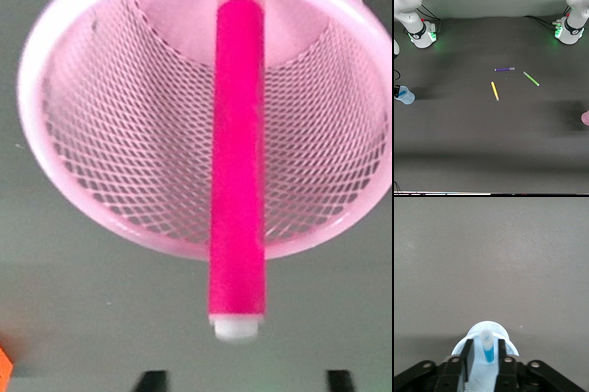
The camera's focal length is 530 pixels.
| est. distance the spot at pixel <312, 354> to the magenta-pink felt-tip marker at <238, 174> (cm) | 29.0 |
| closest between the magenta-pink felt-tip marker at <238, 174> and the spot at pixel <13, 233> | magenta-pink felt-tip marker at <238, 174> |
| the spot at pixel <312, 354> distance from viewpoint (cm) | 38.6 |
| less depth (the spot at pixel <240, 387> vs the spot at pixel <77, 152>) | spot at pixel <77, 152> |
